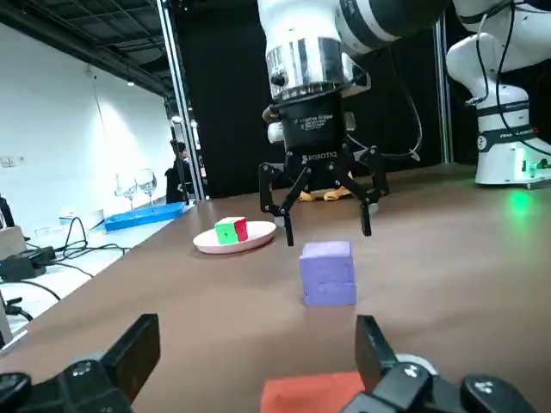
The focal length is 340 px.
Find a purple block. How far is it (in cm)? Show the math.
Position in the image: (325, 261)
Endpoints: (325, 242), (330, 305)
Span in pixels = √((330 - 325)² + (305 - 242)²) = 63 px
Physical span ≈ 7.5 cm
Distance from the camera = focal length · physical span / span in pixels = 340 · 7.5 / 63 = 40.5 cm
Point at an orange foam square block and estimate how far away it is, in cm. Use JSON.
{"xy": [324, 393], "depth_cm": 17.9}
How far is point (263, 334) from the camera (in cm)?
35.6
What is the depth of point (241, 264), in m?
0.588
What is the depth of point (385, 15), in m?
0.458
